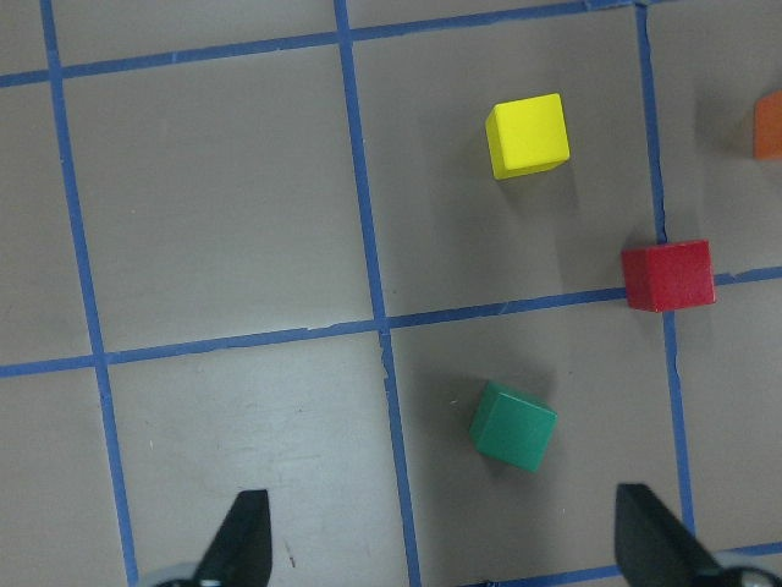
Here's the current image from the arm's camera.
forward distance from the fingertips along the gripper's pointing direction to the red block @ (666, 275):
27.2 cm.
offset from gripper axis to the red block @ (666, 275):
Right by 18.9 cm, up by 4.2 cm.
